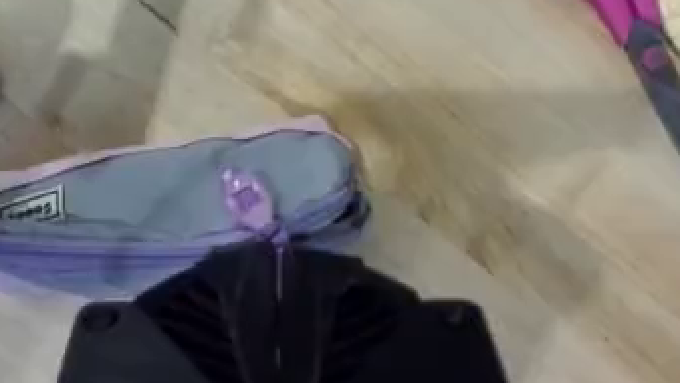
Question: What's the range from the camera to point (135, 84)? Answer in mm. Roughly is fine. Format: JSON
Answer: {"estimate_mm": 404}

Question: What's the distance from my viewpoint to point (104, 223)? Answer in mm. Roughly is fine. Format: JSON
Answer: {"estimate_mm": 329}

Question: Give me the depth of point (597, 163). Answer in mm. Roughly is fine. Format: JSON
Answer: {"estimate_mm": 420}

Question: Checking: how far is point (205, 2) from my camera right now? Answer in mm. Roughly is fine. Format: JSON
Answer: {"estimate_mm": 401}

